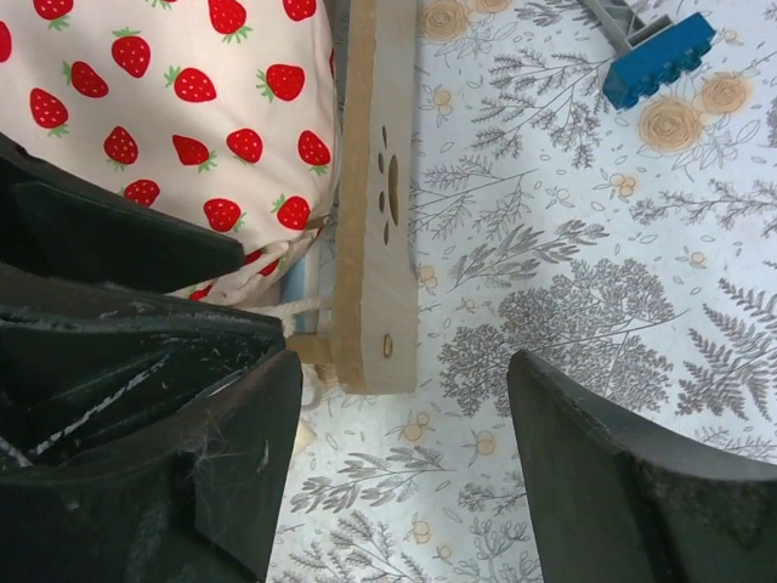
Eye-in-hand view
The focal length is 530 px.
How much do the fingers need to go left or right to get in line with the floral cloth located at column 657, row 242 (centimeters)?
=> Best guess: 16.3cm right.
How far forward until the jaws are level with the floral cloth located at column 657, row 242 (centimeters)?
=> 16.4cm more.
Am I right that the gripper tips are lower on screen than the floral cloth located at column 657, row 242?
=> Yes.
